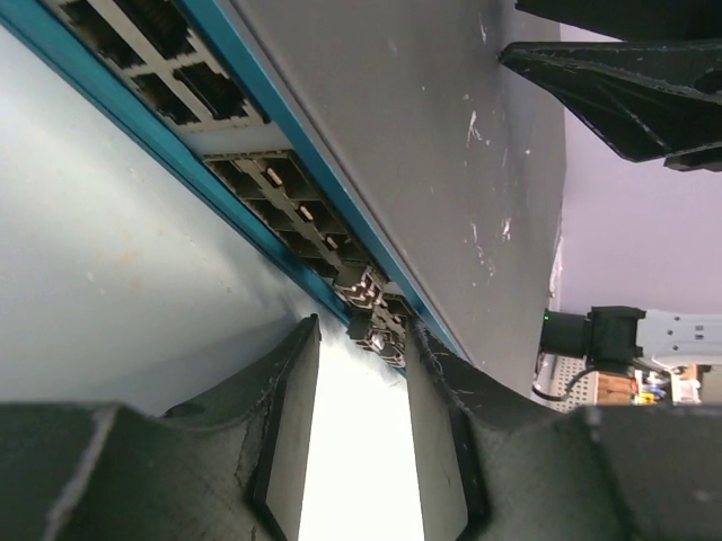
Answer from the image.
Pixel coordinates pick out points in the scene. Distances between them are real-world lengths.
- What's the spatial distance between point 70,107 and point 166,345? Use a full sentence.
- Point 70,107 and point 166,345 are 55 millimeters apart.
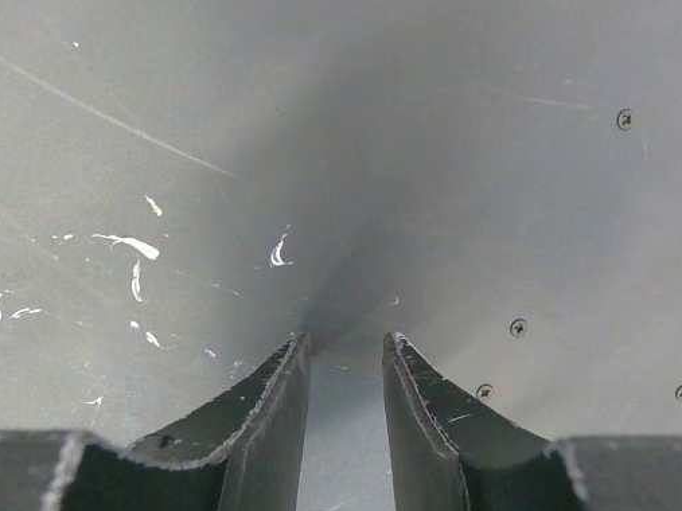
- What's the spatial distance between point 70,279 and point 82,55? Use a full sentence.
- Point 70,279 and point 82,55 are 54 millimeters apart.
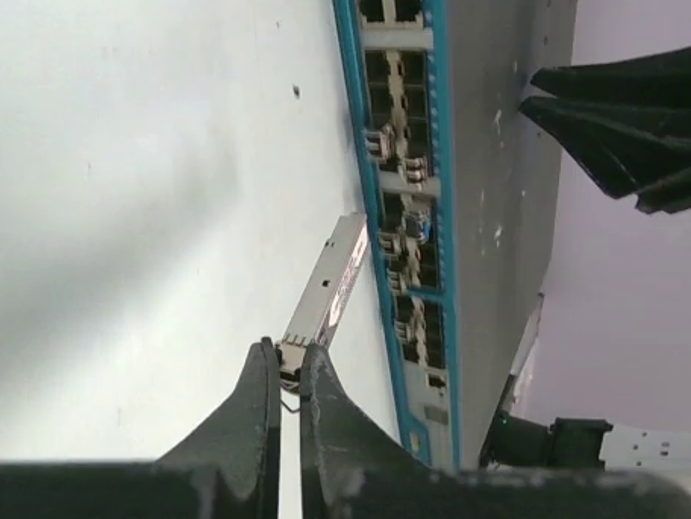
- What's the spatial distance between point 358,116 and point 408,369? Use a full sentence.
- Point 358,116 and point 408,369 are 172 millimeters apart.
